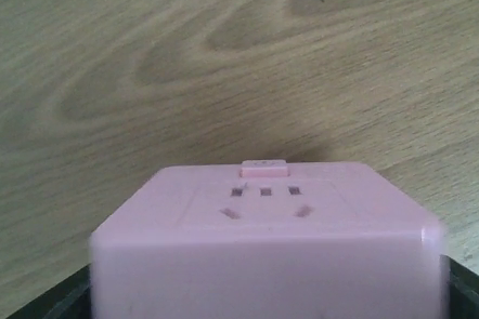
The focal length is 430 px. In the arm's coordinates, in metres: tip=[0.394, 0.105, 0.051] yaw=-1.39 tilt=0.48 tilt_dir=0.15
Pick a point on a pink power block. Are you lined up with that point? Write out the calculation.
Pink power block: at (253, 274)
Going straight down, the gripper lands at: (270, 285)
Gap right in the picture: about -0.003 m
Gap up in the picture: about 0.011 m
Picture right, in the arm's axes = (cos(yaw), sin(yaw)) = (cos(-1.39), sin(-1.39)) = (0.180, -0.984)
Picture up, in the arm's axes = (-sin(yaw), cos(yaw)) = (0.984, 0.180)
Move = gap right * picture right + gap up * picture up = -0.003 * (0.180, -0.984) + 0.011 * (0.984, 0.180) = (0.010, 0.005) m
Target = tip + move = (0.394, 0.105) + (0.010, 0.005) = (0.404, 0.110) m
Length of the move = sqrt(0.010^2 + 0.005^2) = 0.011 m
Lined up (within 0.02 m)? 0.011 < 0.02, so yes
